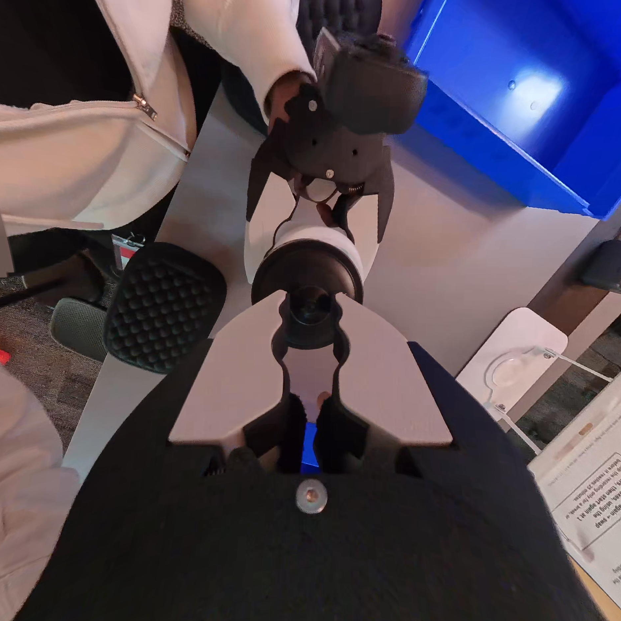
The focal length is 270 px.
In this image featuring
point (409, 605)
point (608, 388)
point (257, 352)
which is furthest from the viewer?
point (608, 388)

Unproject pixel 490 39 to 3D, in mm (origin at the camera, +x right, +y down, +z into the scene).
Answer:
(213, -321, 318)

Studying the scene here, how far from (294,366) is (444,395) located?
37.6cm

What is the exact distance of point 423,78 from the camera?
0.112 meters

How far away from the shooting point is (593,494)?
1.081ft

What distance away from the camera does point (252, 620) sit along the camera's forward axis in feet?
0.121

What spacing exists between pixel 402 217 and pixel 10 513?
0.530 meters

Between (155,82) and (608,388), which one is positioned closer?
(155,82)

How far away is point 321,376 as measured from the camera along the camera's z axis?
0.455 m

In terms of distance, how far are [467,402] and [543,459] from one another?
17.44 inches

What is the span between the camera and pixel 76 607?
37 mm

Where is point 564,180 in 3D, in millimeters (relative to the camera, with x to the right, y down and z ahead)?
(349, -179, 369)

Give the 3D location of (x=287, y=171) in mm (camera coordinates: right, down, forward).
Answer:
(-17, -103, 198)

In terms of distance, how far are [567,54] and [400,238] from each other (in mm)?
292

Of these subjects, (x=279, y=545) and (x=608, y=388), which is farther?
(x=608, y=388)

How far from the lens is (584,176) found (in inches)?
13.71

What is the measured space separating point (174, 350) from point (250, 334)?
331 millimetres

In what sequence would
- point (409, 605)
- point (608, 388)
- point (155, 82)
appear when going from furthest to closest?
point (608, 388) > point (155, 82) > point (409, 605)

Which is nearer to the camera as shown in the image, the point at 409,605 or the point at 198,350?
the point at 409,605

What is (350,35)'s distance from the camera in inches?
4.85

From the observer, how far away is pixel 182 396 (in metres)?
0.073

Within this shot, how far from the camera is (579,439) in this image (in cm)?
34.8

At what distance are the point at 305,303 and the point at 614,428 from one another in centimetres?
45.5
